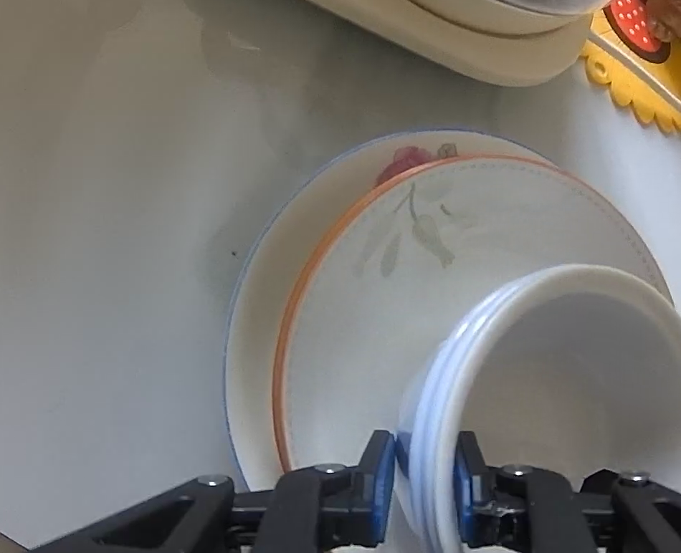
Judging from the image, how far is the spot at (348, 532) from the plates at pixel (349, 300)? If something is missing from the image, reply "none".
4.1 inches
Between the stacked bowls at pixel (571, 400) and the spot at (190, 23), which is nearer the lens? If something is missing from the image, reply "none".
the stacked bowls at pixel (571, 400)
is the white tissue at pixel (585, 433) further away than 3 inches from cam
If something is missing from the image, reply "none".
none
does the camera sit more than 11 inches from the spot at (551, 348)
no
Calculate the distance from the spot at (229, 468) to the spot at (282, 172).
4.9 inches
